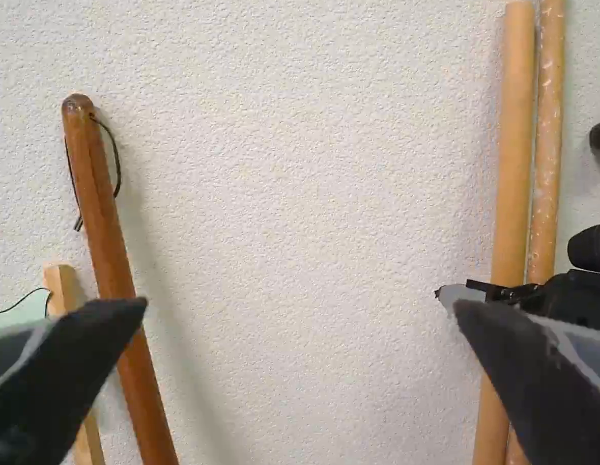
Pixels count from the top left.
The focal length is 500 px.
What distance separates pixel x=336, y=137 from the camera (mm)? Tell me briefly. Looks like 485mm.
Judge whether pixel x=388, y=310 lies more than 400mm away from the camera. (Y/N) Y
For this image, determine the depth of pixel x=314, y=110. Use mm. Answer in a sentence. That's 476mm.
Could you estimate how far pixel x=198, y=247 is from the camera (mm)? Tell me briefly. Looks like 491mm.
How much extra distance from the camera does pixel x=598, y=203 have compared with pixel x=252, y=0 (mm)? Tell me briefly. 99mm farther.
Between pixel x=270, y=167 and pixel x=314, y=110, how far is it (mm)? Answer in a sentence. It's about 71mm.
